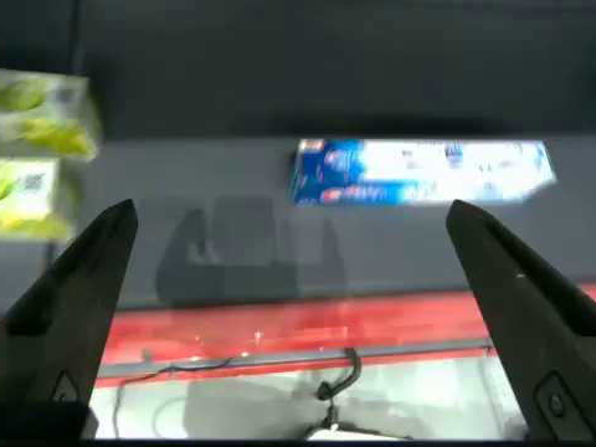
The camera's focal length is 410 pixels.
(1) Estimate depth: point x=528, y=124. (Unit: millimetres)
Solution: 391 mm, roughly.
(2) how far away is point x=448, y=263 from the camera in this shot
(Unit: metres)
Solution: Roughly 0.323 m.
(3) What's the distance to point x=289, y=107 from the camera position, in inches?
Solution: Roughly 14.1 in.
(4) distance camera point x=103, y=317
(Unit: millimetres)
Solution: 102 mm from the camera.
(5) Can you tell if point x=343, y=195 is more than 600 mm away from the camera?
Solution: no
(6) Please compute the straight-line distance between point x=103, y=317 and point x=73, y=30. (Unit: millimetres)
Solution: ~348 mm
